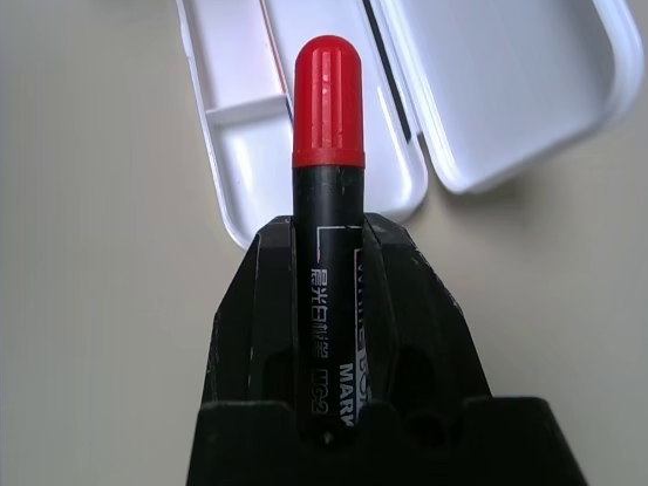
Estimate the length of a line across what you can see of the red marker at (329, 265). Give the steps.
Real size ≈ 9.6 cm
Endpoints: (325, 36), (333, 438)
Size in pixels = √((333 − 325)² + (438 − 36)²) = 402 px
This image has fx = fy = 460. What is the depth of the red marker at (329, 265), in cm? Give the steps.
Depth = focal length × real size / size in pixels = 460 × 9.6 / 402 = 11.0 cm
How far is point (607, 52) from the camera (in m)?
0.113
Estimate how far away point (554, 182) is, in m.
0.202
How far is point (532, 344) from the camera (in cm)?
18.5
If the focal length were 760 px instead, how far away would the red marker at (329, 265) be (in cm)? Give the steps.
Depth = focal length × real size / size in pixels = 760 × 9.6 / 402 = 18.1 cm
